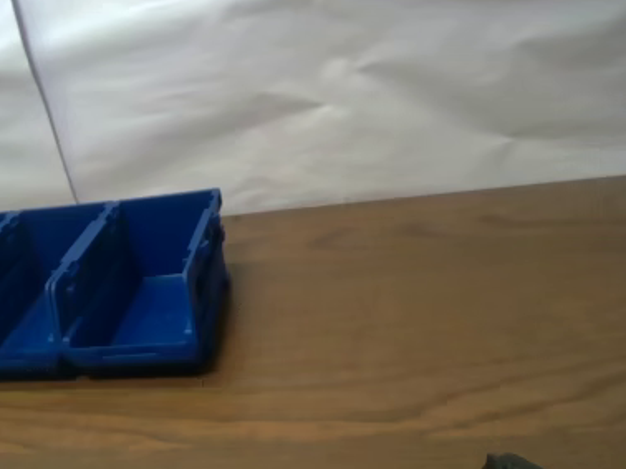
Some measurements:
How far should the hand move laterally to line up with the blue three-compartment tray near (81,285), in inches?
4.6 in to the left

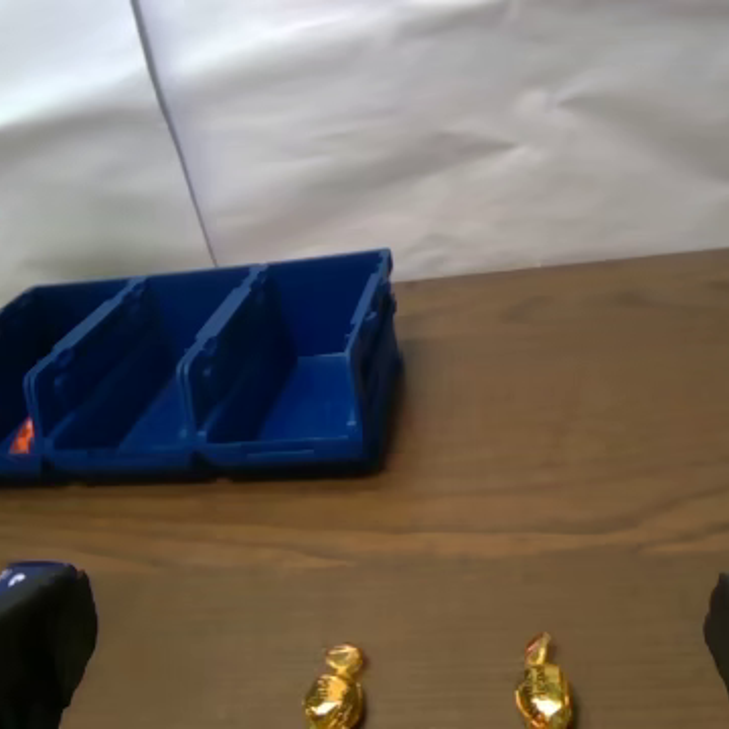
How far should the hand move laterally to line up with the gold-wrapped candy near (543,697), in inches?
1.9 in to the right

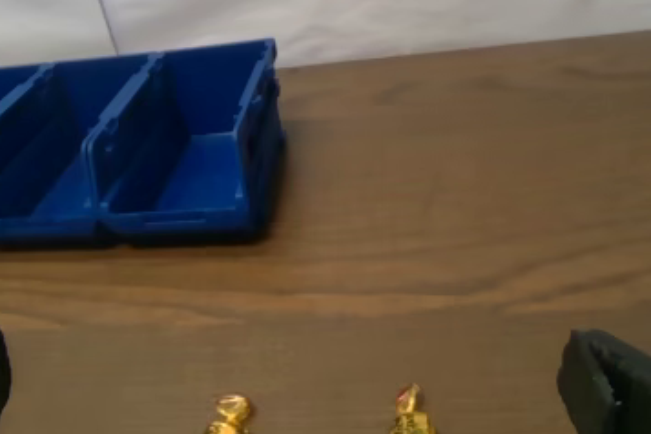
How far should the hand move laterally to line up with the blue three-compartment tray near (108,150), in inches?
4.8 in to the left

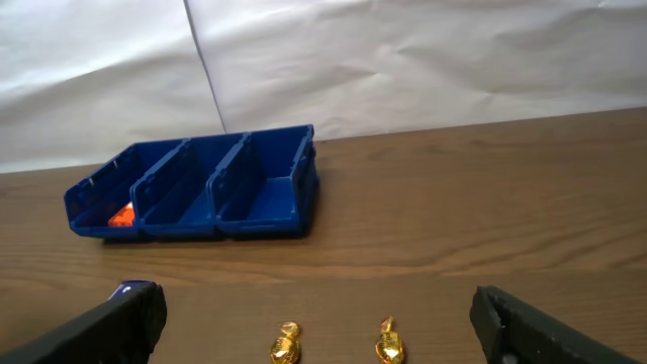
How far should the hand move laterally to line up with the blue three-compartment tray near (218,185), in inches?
4.8 in to the left

